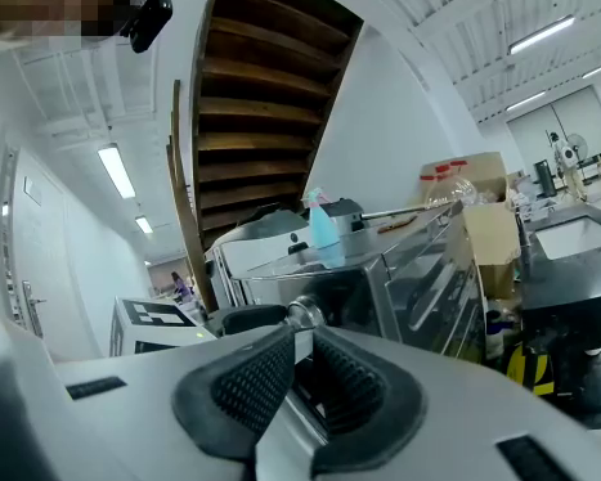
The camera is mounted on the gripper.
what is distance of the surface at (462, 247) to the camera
Approx. 395 mm.
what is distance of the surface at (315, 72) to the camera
Approx. 1394 mm.
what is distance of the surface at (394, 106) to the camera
Approx. 1282 mm.
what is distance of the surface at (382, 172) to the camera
Approx. 1543 mm.
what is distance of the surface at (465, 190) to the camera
Approx. 663 mm.
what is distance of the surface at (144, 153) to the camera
Approx. 2006 mm.
